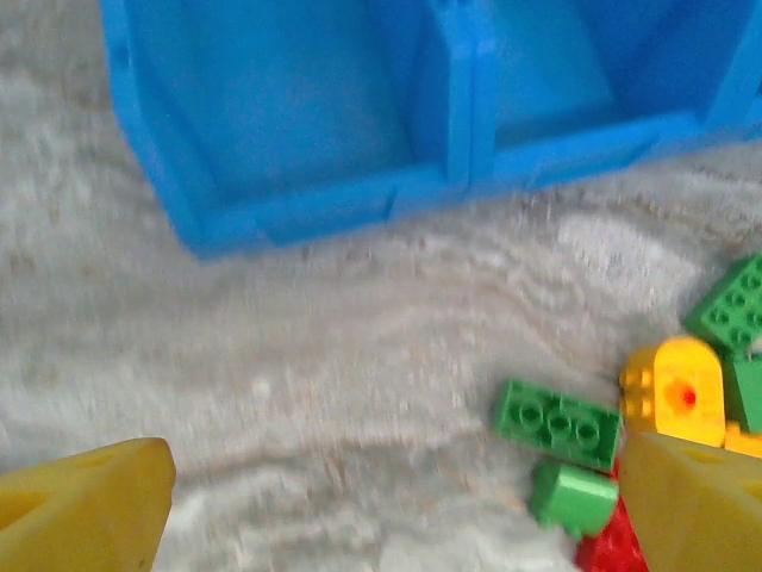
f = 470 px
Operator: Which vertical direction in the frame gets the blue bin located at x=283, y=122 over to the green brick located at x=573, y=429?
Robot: Down.
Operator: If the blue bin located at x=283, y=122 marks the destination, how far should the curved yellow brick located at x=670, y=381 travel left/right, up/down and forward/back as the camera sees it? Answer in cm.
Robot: Left: 22.3 centimeters, then up: 16.1 centimeters, then forward: 5.9 centimeters.
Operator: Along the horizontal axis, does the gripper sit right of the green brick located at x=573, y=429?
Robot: No.
